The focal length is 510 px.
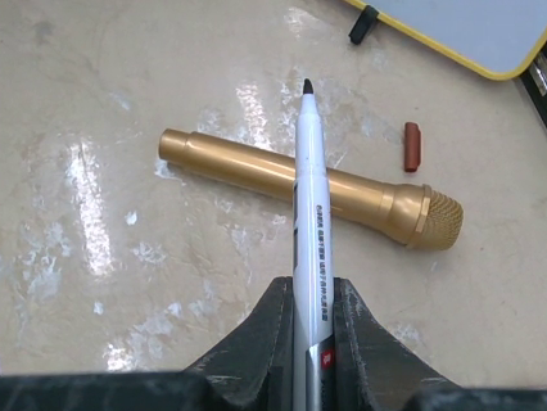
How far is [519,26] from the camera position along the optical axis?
40.2 centimetres

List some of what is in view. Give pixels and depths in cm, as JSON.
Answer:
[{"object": "marker", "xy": [308, 183], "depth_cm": 13.8}]

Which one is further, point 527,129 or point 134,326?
point 527,129

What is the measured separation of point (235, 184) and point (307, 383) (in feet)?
0.949

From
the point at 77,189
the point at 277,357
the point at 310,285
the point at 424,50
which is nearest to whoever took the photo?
the point at 277,357

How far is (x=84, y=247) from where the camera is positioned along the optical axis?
15.23 inches

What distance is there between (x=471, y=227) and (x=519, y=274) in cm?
5.3

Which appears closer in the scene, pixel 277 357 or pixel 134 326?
pixel 277 357

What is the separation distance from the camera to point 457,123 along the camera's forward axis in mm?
434

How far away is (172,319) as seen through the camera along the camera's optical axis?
0.372 meters

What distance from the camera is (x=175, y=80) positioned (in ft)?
1.429

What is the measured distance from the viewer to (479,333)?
0.375 m

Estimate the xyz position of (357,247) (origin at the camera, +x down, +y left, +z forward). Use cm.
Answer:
(3.3, -6.6, 39.4)

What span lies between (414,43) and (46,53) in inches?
12.47

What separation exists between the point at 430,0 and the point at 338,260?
23.1 centimetres

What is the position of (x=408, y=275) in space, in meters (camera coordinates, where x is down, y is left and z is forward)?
(0.055, -0.107, 0.388)

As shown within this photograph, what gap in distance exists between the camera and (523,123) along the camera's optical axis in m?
0.437

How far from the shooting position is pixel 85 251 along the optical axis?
0.386m
